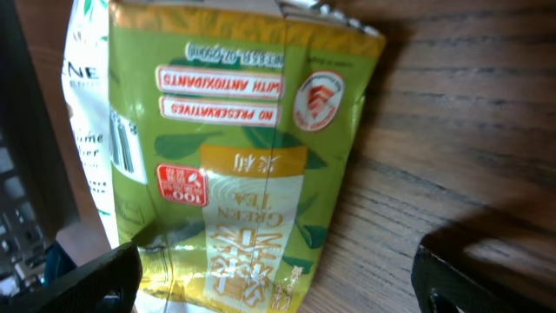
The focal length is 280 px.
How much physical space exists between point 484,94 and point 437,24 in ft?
0.072

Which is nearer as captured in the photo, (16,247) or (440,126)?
(440,126)

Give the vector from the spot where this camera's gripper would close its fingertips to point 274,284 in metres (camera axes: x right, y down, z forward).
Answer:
(0.000, 0.017, 0.018)

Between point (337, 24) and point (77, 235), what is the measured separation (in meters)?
0.513

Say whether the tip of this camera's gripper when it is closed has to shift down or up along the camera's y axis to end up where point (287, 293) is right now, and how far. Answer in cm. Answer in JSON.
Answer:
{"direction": "down", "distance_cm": 2.3}

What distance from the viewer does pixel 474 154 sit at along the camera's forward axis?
79 millimetres

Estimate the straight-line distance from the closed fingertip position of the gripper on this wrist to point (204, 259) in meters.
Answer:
0.028

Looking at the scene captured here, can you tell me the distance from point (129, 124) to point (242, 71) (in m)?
0.038

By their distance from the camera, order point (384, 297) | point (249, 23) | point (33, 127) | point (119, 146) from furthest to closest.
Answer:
point (33, 127) > point (384, 297) > point (119, 146) > point (249, 23)

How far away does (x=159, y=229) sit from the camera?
0.321ft

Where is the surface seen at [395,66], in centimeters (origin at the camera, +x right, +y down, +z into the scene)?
(3.6, -2.7, 8.4)

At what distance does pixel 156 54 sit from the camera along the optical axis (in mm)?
71

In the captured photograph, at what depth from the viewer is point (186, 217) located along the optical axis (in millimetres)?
95

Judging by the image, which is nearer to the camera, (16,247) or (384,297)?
(384,297)

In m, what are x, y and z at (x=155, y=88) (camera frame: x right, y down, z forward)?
(-0.032, -0.018, 0.075)

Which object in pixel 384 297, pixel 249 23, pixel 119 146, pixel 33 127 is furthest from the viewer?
pixel 33 127

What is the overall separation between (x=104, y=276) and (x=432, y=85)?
0.105 metres

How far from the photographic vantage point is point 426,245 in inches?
3.77

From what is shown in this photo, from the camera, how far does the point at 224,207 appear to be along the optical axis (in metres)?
0.092

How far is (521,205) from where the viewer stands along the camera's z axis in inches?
2.98

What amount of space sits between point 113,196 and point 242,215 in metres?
0.049

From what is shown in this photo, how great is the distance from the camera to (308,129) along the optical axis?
3.20 inches

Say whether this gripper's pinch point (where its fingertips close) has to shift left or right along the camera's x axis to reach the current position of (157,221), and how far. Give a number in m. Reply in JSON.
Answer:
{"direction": "left", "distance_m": 0.040}

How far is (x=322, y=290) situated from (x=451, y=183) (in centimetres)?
8.1

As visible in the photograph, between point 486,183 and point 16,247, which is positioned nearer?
point 486,183

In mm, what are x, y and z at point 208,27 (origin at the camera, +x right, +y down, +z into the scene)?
(-16, -31, 67)

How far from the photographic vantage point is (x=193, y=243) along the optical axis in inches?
3.98
